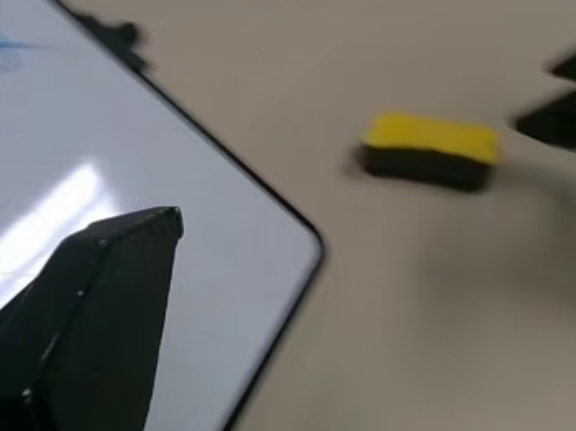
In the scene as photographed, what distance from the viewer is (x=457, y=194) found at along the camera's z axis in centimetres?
31.7

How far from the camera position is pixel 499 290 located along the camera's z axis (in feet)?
0.88

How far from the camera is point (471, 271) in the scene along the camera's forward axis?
10.94 inches

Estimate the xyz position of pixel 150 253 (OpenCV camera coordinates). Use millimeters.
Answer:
(-19, 5, 91)

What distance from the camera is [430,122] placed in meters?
0.33

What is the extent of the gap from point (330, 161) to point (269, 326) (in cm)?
13.4

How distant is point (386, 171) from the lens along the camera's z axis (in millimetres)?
327

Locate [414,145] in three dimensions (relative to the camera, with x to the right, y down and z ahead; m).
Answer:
(0.063, -0.035, 0.317)

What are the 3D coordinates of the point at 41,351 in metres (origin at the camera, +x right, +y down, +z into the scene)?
(-0.023, 0.013, 0.064)

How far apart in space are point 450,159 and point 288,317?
0.431 ft

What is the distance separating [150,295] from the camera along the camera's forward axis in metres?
0.09

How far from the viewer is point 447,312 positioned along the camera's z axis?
0.26 m

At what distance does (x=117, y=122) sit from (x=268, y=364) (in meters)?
0.10

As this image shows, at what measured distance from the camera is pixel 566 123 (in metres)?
0.27

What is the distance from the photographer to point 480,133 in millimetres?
322

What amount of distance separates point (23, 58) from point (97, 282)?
0.18 m

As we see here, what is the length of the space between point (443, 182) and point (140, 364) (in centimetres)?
25.7

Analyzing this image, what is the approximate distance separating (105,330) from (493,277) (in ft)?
0.75
